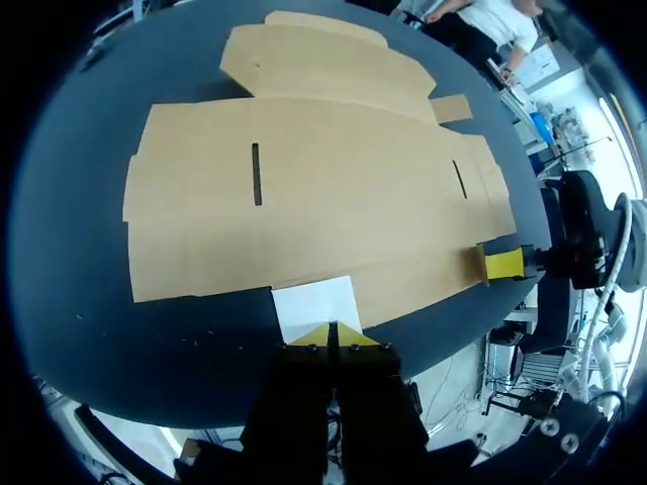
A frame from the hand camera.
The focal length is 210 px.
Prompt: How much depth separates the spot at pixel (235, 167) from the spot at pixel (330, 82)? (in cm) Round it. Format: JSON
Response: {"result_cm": 4}

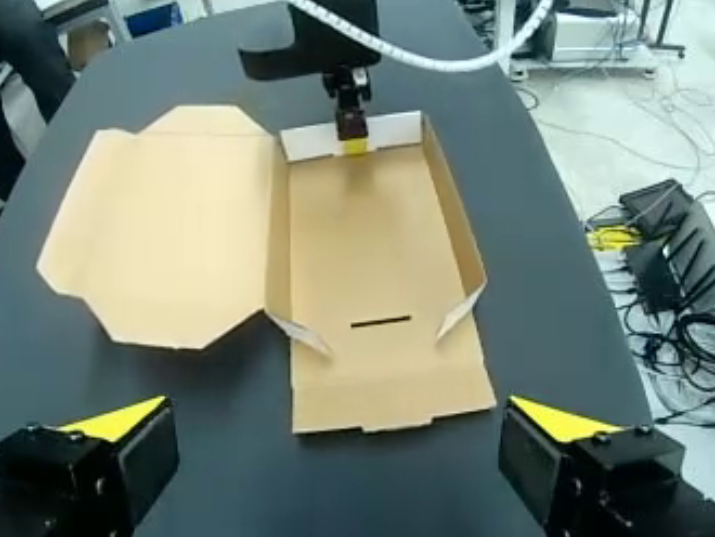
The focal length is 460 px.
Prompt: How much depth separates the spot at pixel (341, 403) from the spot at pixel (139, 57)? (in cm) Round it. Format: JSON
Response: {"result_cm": 36}

